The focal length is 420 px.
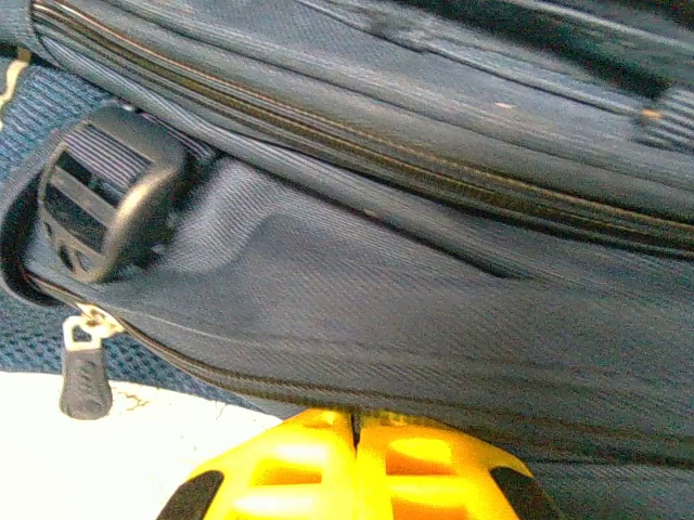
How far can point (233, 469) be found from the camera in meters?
0.06

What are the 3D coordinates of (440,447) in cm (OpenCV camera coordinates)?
(1.5, 3.1, 7.0)

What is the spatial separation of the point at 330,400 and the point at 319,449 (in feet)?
0.03

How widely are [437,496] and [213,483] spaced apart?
3.2 cm

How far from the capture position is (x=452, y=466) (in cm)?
6.5

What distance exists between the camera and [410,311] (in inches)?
2.92

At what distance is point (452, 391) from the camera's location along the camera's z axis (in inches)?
2.87

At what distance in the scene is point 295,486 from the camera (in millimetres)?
58

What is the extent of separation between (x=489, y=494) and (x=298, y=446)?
0.103 feet

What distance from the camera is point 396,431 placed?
0.07 metres

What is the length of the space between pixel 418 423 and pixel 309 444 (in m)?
0.02

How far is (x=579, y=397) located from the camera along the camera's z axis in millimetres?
70

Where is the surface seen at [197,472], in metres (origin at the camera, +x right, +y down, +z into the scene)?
(-0.023, 0.032, 0.062)

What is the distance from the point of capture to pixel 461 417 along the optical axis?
0.07 meters
